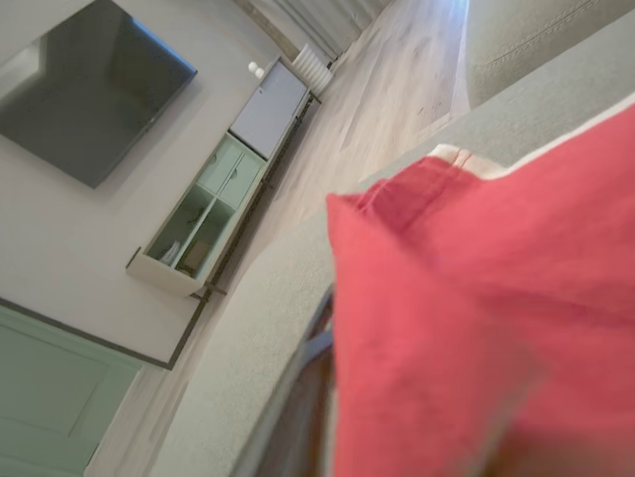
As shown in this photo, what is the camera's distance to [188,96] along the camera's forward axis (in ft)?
8.516

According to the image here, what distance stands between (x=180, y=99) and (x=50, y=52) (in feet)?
2.426

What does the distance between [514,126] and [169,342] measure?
2.219m

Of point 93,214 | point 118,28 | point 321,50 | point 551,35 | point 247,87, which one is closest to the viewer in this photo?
point 551,35

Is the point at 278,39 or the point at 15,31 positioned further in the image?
the point at 278,39

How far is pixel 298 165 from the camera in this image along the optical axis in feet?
7.635

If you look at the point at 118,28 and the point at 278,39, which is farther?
the point at 278,39

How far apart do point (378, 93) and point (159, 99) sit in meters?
1.522

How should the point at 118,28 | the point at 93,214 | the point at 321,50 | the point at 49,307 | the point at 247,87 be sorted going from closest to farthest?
the point at 49,307, the point at 93,214, the point at 118,28, the point at 247,87, the point at 321,50

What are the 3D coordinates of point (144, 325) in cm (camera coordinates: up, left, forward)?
(-51.5, 100.9, 200.2)

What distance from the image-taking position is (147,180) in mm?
2265

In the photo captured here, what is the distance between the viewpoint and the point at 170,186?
7.650 ft

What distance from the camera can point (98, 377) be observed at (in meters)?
2.239

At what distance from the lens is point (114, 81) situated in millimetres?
2263

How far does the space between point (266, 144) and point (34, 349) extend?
1.940 metres

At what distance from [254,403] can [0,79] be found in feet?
8.362

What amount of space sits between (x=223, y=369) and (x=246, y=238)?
6.640 ft

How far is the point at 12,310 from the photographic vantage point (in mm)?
1737

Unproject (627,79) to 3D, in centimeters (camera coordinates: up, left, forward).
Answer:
(8.3, -15.8, 15.0)

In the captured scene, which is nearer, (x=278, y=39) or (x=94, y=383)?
(x=94, y=383)

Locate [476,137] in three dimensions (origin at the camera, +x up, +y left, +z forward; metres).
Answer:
(0.075, -0.117, 0.234)

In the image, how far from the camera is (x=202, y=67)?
2.728 m

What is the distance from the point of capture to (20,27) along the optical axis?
2.091 metres
